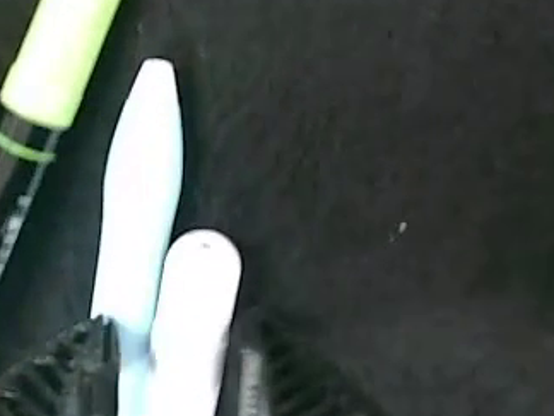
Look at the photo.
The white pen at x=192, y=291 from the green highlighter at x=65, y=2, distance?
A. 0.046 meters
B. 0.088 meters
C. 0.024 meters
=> A
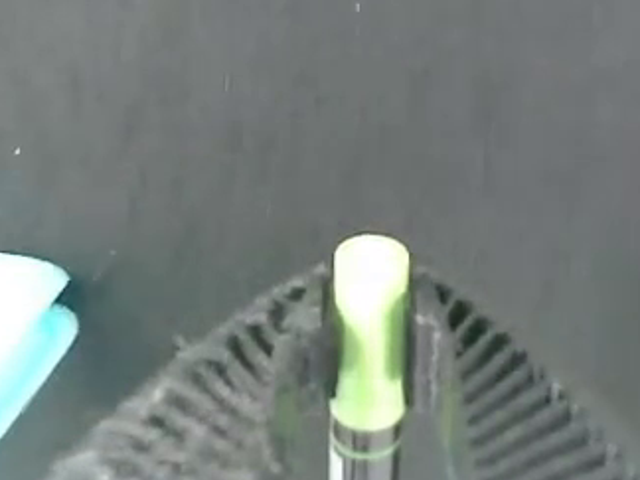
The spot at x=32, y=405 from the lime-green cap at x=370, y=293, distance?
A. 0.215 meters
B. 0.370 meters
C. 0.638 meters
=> A
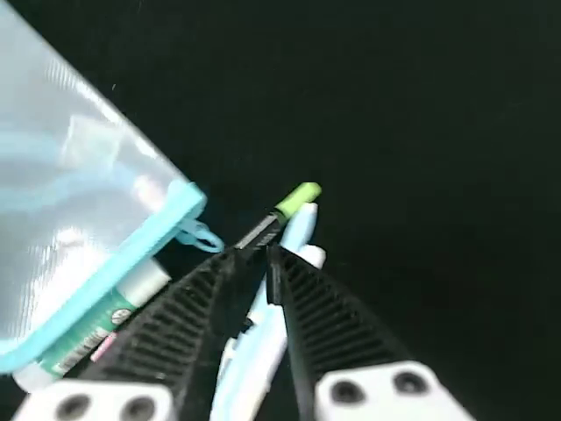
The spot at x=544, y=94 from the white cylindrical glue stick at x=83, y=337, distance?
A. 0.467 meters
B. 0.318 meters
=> B
